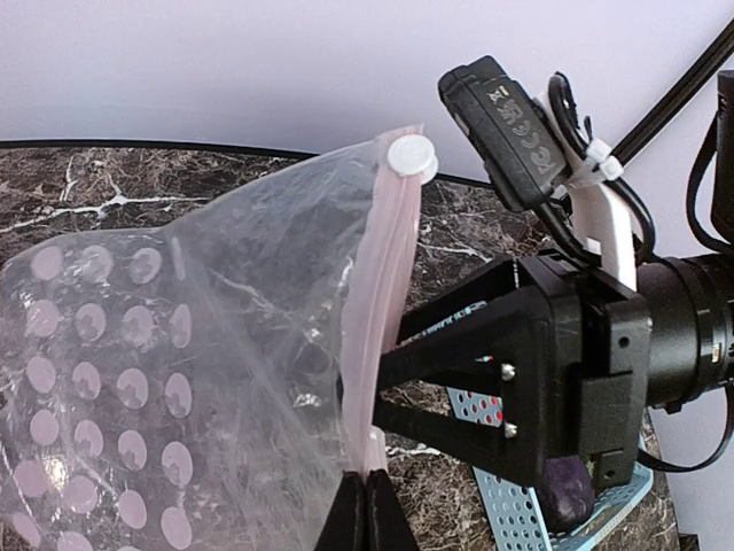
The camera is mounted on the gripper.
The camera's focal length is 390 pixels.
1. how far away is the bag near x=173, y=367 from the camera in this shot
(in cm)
31.1cm.
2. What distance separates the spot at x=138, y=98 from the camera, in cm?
38.5cm.
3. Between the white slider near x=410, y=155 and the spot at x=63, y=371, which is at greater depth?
The spot at x=63, y=371.
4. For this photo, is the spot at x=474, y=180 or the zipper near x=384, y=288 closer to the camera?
The zipper near x=384, y=288.
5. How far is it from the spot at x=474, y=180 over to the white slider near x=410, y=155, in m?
0.579m.
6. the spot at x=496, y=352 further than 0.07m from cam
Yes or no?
Yes.
